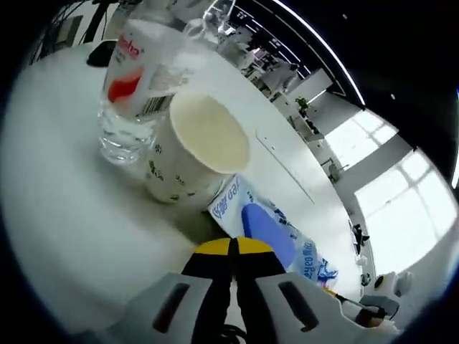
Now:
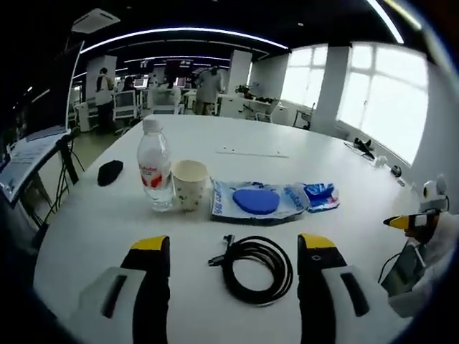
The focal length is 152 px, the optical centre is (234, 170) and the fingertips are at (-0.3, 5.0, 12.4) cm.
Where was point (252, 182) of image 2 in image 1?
[275, 207]
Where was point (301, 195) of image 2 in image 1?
[316, 270]
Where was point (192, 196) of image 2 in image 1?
[175, 186]
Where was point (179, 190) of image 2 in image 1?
[157, 151]
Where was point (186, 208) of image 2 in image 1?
[154, 194]
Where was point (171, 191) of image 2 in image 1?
[146, 137]
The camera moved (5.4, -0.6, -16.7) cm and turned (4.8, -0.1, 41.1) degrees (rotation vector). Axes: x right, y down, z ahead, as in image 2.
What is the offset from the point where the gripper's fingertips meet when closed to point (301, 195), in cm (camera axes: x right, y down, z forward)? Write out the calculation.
Match in image 1: (316, 270)
Lens distortion: too large to triangulate
Depth by eye ≈ 33.4 cm
Right of the camera ≈ 16.2 cm
Down from the camera ≈ 6.0 cm
From the fingertips = (right, down, depth) − fingertips = (16.2, 6.0, 33.4) − (-0.3, 5.0, 12.4) = (16.5, 1.0, 21.0) cm
Between the fingers? no
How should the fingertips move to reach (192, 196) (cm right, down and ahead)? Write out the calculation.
Match in image 1: (175, 186)
Lens distortion: small
Corrected for the turn = (175, 186) rotated by (-4.8, 0.1, -41.1) degrees = (204, 234)
Shift in y = 234 − 196 = 38 px
Pixels from centre = 234 − 170 = 64 px
Depth = (focal length × move down − pixels from centre × move ahead) / shift = (152 × (-0.6) − 64 × (-16.7)) / 38 = (-91.2 − (-1068.8)) / 38 = 977.6 / 38 = 25.7 cm
Right of the camera ≈ -7.3 cm
Down from the camera ≈ 4.5 cm
From the fingertips = (right, down, depth) − fingertips = (-7.3, 4.5, 25.7) − (-0.3, 5.0, 12.4) = (-7.0, -0.5, 13.3) cm
Between the fingers? no
